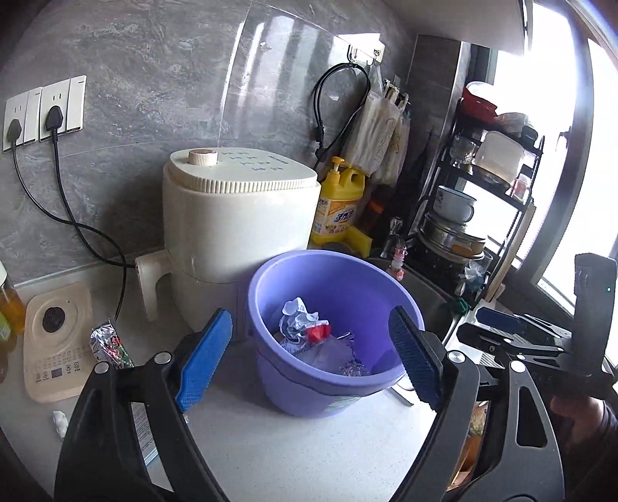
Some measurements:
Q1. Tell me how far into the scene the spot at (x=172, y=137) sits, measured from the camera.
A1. 329 mm

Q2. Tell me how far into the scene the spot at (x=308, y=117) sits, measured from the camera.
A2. 491 mm

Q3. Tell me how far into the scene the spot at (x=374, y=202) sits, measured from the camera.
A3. 750 mm

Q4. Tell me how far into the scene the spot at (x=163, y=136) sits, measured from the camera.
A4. 317 mm

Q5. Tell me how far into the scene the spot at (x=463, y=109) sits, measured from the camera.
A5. 487 mm

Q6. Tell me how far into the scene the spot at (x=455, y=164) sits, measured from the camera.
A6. 572 mm

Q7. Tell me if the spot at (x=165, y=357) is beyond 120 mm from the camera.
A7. no

